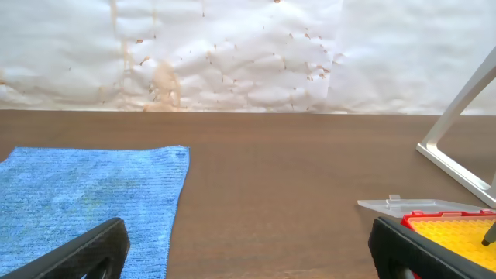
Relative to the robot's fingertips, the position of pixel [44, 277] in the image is lower.
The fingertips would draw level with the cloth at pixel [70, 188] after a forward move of 19 cm.
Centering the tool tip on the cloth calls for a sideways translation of 25 cm left.
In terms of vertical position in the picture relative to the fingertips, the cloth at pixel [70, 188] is further up.
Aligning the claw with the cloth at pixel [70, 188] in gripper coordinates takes 25 cm left and 14 cm down.
